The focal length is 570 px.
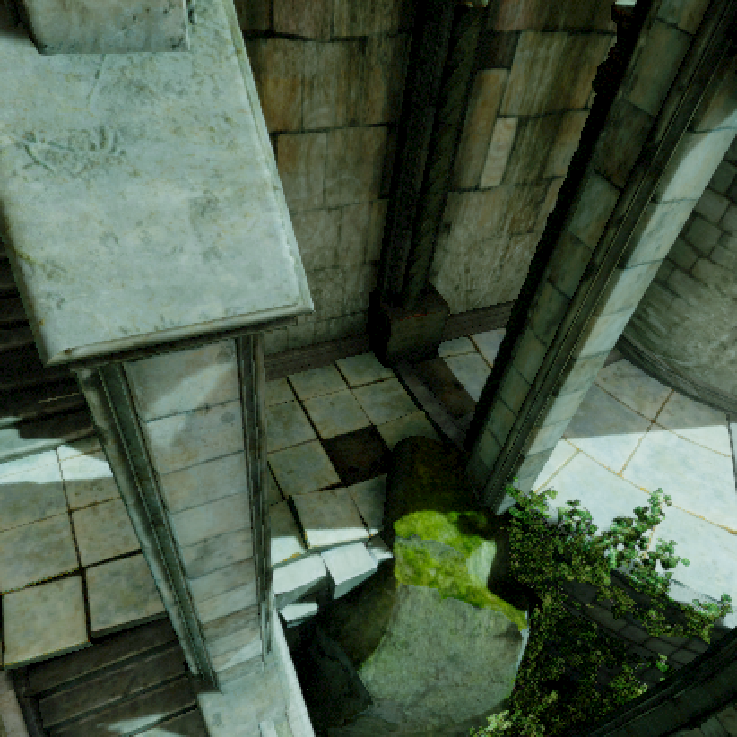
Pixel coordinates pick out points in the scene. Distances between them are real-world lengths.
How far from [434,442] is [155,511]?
470 centimetres

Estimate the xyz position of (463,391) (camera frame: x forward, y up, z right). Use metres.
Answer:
(8.99, -0.42, 1.50)

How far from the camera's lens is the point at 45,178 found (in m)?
1.90

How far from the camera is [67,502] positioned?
6768 millimetres

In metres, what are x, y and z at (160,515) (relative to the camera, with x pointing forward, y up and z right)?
(3.50, -0.93, -1.29)

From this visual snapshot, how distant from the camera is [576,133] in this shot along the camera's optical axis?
862 centimetres

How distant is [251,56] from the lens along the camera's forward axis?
6.08 m

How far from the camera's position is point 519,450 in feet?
21.5

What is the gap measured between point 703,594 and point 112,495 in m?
7.43

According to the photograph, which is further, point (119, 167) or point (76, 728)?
point (76, 728)

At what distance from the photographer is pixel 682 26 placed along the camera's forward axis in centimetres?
391

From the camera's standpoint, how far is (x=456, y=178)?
8181 millimetres

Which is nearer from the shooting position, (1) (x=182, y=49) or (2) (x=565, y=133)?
(1) (x=182, y=49)

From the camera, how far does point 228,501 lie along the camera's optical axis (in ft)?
11.4

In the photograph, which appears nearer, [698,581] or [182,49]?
[182,49]

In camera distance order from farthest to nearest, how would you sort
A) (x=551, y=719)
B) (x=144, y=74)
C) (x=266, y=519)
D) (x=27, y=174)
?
(x=551, y=719), (x=266, y=519), (x=144, y=74), (x=27, y=174)

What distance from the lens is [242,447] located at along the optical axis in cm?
321

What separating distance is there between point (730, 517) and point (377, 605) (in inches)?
204

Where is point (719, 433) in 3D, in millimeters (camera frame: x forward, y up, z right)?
(9010, -1077, 5618)

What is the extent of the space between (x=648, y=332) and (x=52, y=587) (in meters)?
9.59

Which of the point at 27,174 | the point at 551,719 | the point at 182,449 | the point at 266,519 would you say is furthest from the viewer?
the point at 551,719

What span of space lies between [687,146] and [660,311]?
612 centimetres

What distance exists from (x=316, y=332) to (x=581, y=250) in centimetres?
471
